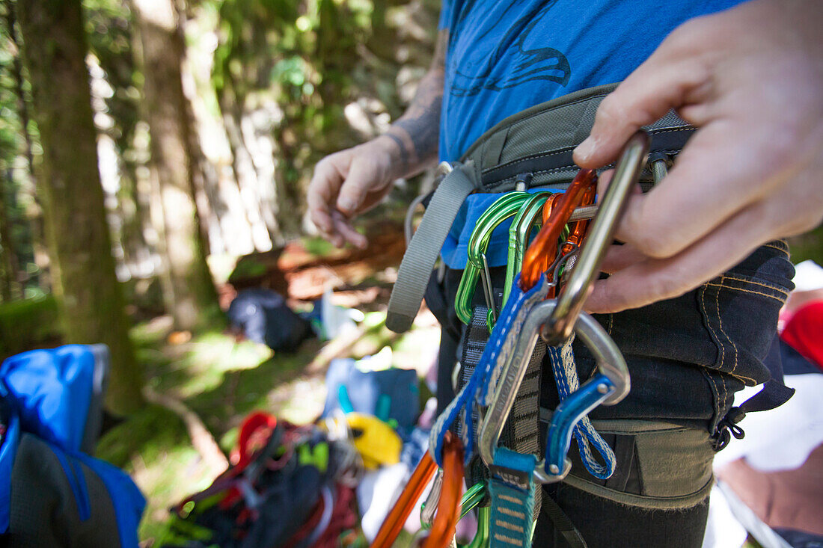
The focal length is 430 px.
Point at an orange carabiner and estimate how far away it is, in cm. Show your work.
Pixel: (554, 228)
Endpoints: (520, 288), (589, 170)
Size in the image = √((589 - 520)² + (288 - 170)²) = 137 px
Actual size ≈ 7.4 cm
Depth = focal length × actual size / size in the image = 430 × 7.4 / 137 = 23.2 cm
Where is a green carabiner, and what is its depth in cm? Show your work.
Pixel: (479, 250)
Endpoints: (458, 316), (509, 193)
Size in the image = √((509 - 458)² + (316 - 193)²) = 133 px
Actual size ≈ 9.0 cm
Depth = focal length × actual size / size in the image = 430 × 9.0 / 133 = 29.1 cm
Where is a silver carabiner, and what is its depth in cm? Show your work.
Pixel: (598, 239)
Endpoints: (551, 343), (643, 132)
Size in the image = √((643 - 551)² + (343 - 132)²) = 230 px
Actual size ≈ 10.1 cm
Depth = focal length × actual size / size in the image = 430 × 10.1 / 230 = 18.9 cm
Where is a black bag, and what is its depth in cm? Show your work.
Pixel: (268, 319)
Endpoints: (231, 301), (305, 338)
Size in the image = √((305 - 231)² + (338 - 301)²) = 83 px
Actual size ≈ 31.7 cm
Depth = focal length × actual size / size in the image = 430 × 31.7 / 83 = 164.2 cm
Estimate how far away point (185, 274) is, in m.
1.742
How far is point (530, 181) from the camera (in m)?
0.308
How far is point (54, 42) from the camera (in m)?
0.921
